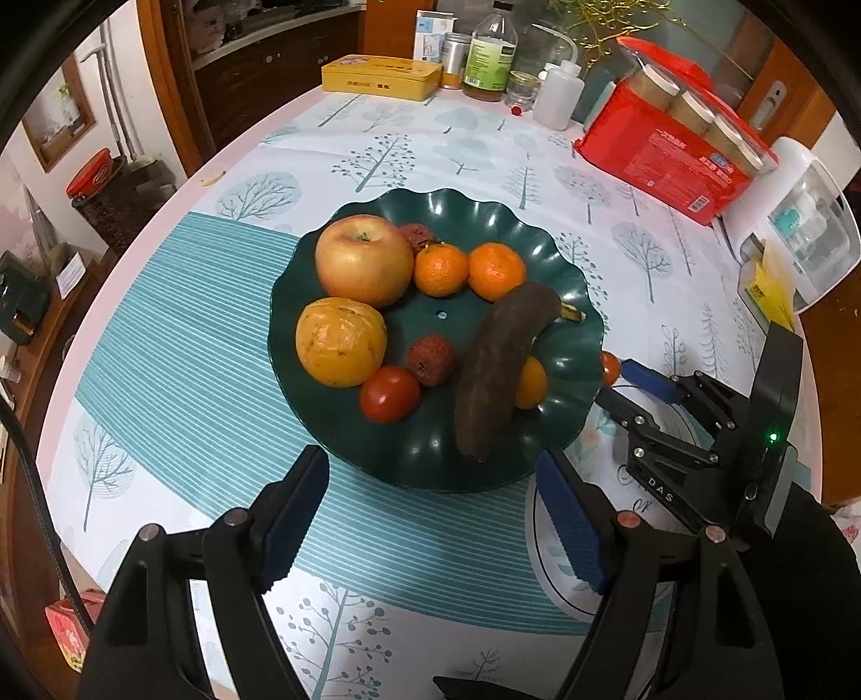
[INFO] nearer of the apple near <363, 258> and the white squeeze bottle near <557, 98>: the apple
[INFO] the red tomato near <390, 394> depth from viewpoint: 7 inches
